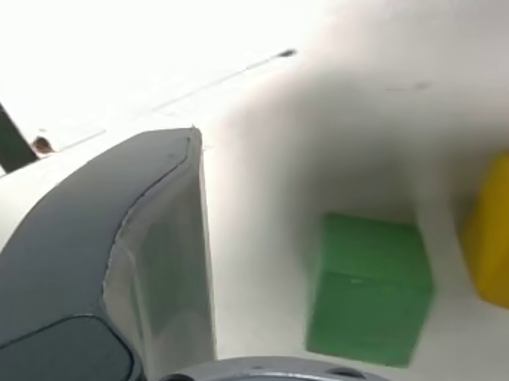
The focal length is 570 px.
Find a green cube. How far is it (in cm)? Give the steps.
Location: (375, 291)
Edges: (362, 360), (383, 223)
Size in pixels = √((383 - 362)² + (360 - 223)²) = 139 px
Real size ≈ 5.3 cm
Distance = focal length × real size / size in pixels = 570 × 5.3 / 139 = 21.7 cm
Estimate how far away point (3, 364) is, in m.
0.070
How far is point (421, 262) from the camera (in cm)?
20.8
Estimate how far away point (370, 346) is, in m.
0.211
